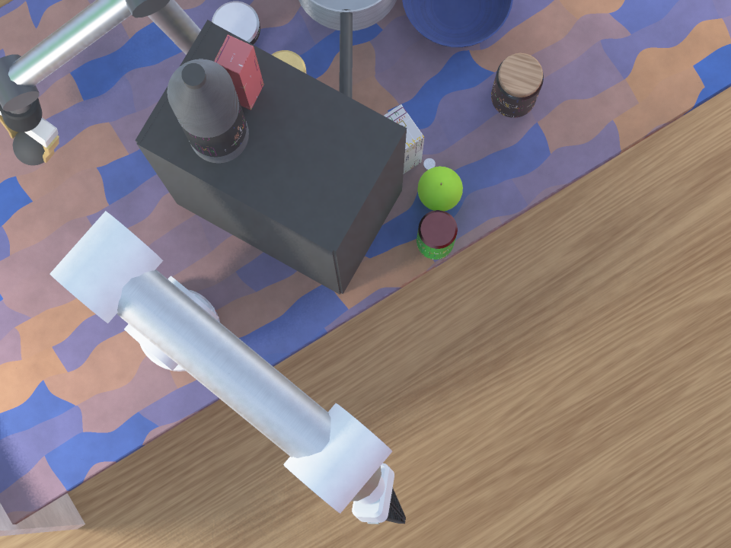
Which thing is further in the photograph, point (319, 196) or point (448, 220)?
point (448, 220)

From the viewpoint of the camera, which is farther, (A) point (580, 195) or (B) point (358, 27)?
(A) point (580, 195)

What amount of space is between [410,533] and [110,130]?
3.590ft

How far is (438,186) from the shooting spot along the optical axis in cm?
257.5

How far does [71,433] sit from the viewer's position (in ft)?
8.494

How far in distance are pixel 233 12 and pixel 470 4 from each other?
42.5 cm

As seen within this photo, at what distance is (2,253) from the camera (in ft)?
8.653

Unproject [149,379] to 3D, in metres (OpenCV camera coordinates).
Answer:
(-0.375, 0.183, 2.602)

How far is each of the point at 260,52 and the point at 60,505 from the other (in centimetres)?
123.5

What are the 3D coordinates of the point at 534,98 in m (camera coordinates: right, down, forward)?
(0.289, -0.301, 2.571)

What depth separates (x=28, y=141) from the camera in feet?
8.258

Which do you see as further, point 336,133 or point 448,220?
point 448,220

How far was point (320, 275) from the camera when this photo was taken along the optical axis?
2.513 meters

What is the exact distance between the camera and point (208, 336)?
2097 millimetres

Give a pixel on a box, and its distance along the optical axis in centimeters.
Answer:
(241, 69), 202.5 centimeters

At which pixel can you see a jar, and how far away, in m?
(517, 85), 2.528 m

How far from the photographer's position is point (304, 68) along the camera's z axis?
257.3 cm

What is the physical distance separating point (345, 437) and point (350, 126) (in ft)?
1.495

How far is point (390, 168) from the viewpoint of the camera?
228.0 cm
